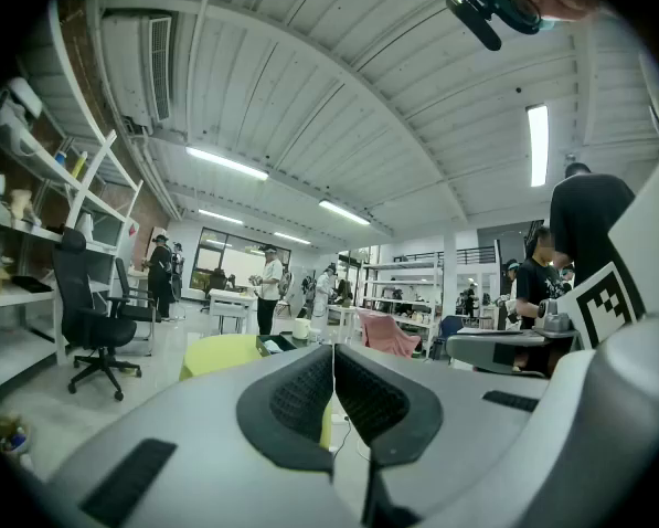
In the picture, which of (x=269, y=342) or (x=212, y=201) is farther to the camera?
(x=212, y=201)

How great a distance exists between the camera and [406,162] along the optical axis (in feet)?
7.290

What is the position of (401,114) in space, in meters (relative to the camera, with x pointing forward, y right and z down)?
(1.464, 0.830, -1.747)

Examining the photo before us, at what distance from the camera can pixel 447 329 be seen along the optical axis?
9.597 feet

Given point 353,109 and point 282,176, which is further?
point 282,176

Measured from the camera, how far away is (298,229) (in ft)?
17.863

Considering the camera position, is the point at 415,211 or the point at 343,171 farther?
the point at 415,211

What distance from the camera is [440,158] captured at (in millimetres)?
1950

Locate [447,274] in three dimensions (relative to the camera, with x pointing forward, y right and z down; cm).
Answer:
(340.3, 274.2, 24.7)

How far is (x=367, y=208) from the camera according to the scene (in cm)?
377.7

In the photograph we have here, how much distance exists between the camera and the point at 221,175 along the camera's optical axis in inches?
114.25

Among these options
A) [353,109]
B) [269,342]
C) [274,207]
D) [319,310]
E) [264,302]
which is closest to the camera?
[269,342]

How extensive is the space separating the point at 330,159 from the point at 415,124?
135.6cm

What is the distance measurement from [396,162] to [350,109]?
1.120 metres

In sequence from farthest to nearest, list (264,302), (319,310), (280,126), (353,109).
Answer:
(319,310) > (264,302) > (280,126) > (353,109)

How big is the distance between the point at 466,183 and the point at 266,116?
332.0 centimetres

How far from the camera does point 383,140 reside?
1914 mm

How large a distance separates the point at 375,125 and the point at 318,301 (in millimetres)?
3090

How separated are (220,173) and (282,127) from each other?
1.914 m

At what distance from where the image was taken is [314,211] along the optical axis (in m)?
4.321

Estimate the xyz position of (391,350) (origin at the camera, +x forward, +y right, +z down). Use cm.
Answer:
(174.9, 71.5, 101.0)

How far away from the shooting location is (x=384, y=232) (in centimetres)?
454.1

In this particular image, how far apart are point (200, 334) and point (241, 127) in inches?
134.58
